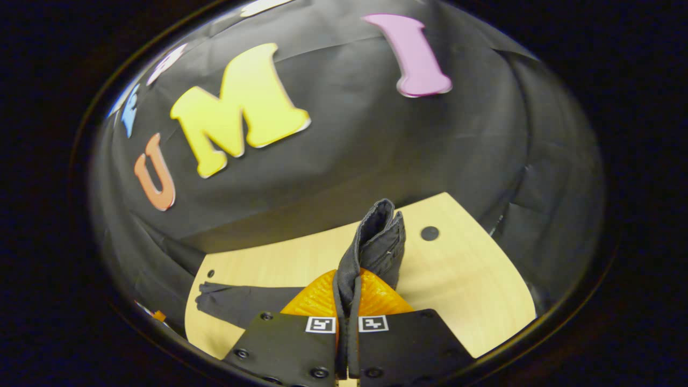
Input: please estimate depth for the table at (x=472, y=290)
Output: 23.3 cm
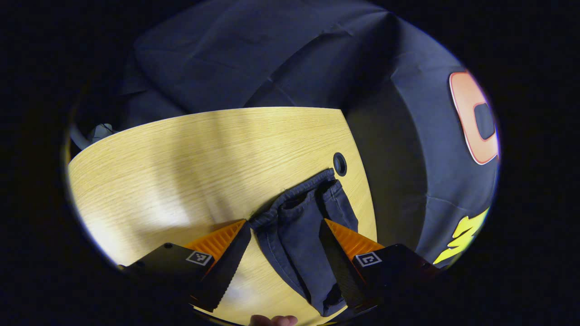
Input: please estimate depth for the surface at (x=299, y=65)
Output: 32.6 cm
